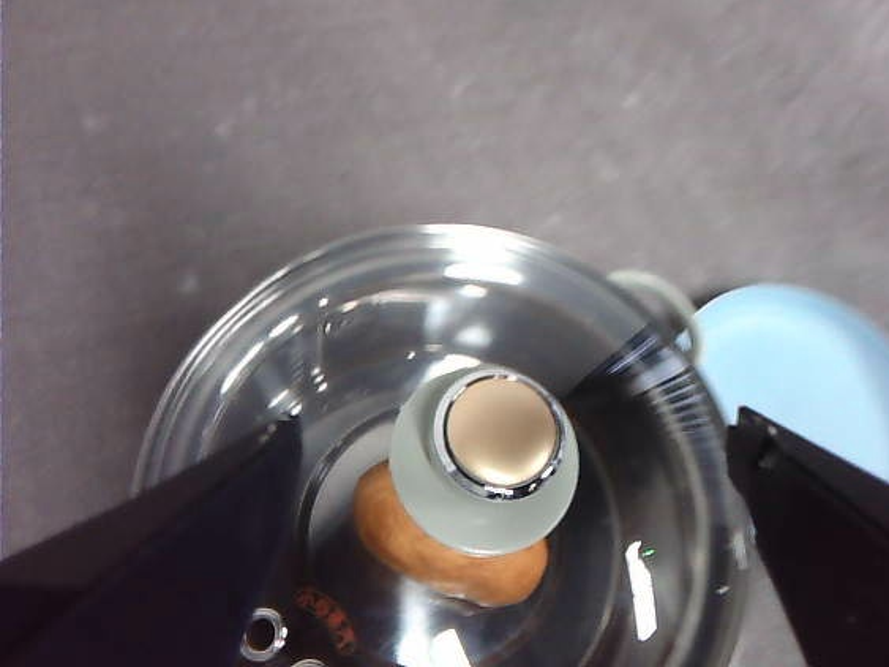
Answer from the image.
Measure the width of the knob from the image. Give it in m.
roughly 0.067 meters
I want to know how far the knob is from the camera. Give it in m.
roughly 0.247 meters
